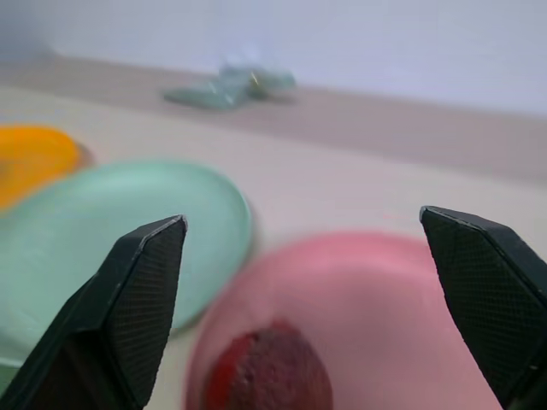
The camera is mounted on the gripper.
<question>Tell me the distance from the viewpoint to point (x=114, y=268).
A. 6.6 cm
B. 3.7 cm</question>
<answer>A</answer>
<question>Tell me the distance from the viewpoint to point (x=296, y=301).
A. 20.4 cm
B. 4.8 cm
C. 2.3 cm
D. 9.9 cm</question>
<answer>A</answer>
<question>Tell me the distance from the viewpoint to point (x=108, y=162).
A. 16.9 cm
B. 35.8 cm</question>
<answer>B</answer>
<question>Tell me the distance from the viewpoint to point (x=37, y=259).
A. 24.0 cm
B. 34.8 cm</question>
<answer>A</answer>
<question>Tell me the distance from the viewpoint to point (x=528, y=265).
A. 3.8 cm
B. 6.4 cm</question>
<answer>B</answer>
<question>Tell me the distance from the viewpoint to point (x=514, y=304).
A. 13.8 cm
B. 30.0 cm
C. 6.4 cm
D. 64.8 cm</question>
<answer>C</answer>
